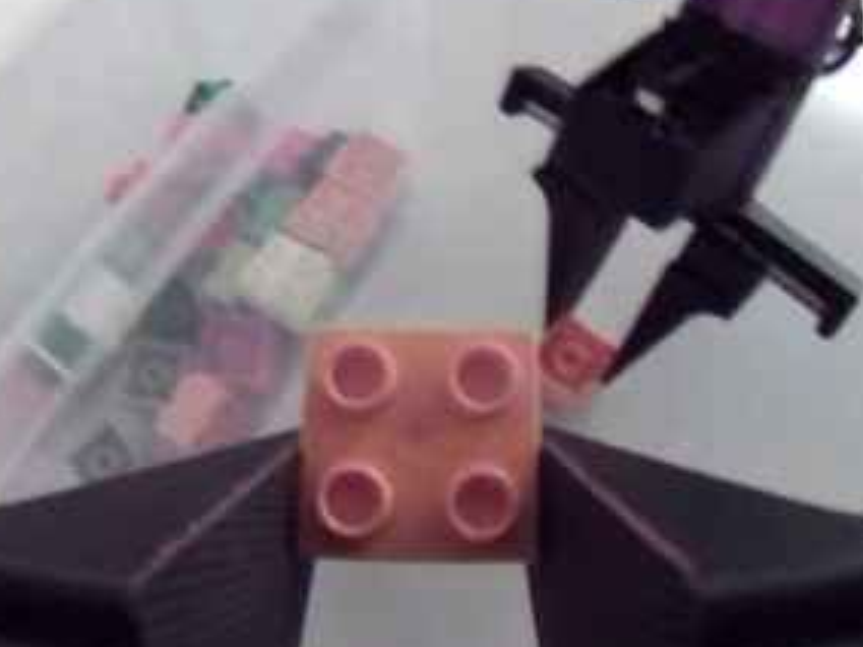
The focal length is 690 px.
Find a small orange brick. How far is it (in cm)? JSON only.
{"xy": [422, 395], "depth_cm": 9.2}
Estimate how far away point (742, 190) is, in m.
0.22
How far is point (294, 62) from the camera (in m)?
0.18
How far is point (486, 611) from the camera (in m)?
0.25
